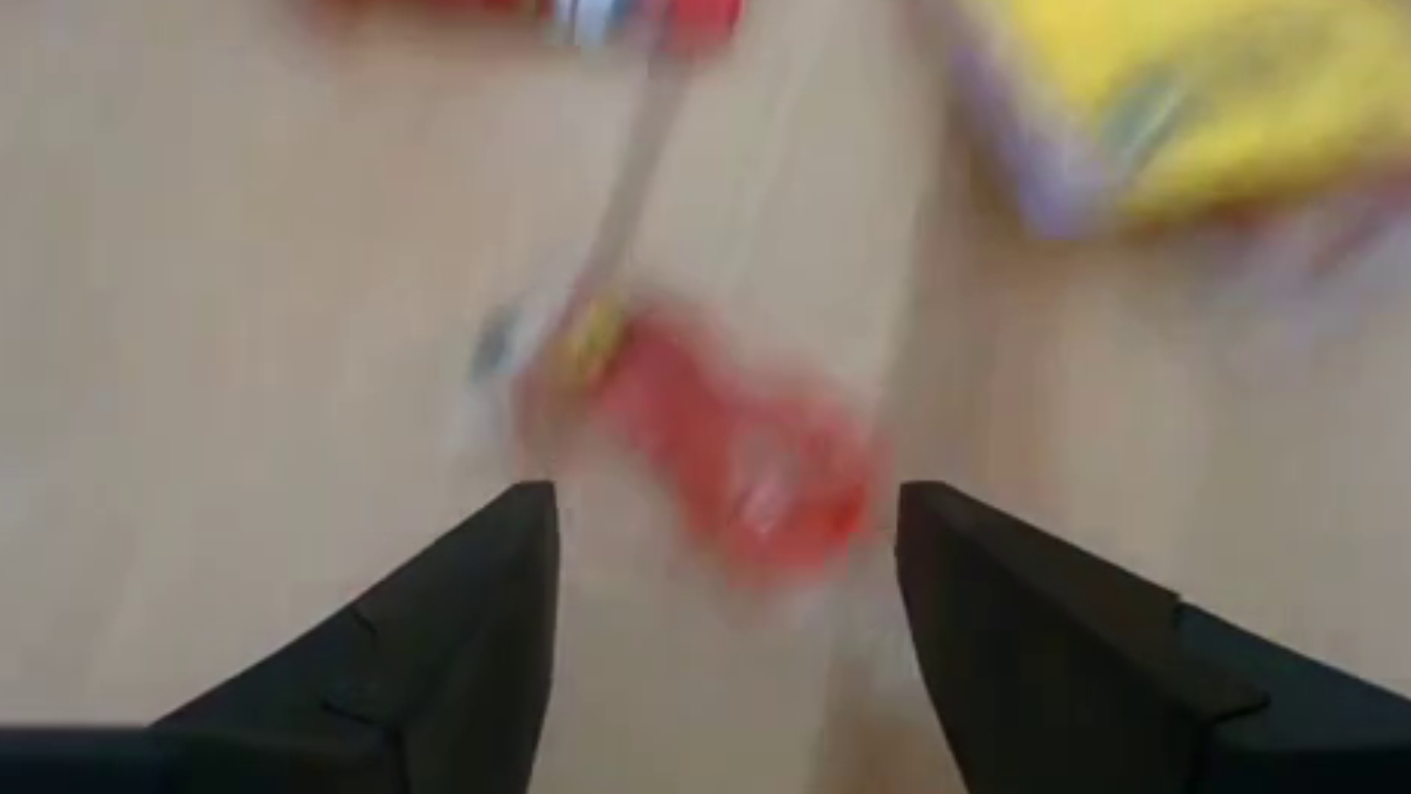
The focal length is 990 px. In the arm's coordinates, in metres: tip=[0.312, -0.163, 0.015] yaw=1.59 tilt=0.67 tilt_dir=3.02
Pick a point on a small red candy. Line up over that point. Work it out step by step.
Small red candy: at (719, 436)
Spot straight below the gripper: (687, 563)
Offset right in the image ≈ 0.005 m
Offset up in the image ≈ 0.018 m
Image right, in the arm's axes = (cos(yaw), sin(yaw)) = (cos(1.59), sin(1.59)) = (-0.019, 1.000)
Image up, in the arm's axes = (-sin(yaw), cos(yaw)) = (-1.000, -0.019)
Move = offset right * image right + offset up * image up = 0.005 * (-0.019, 1.000) + 0.018 * (-1.000, -0.019) = (-0.018, 0.005) m
Goal = tip + move = (0.312, -0.163) + (-0.018, 0.005) = (0.294, -0.158) m
Distance to move = sqrt((-0.018)^2 + 0.005^2) = 0.019 m
Already lined up (within 0.02 m)? 0.019 < 0.02, so yes
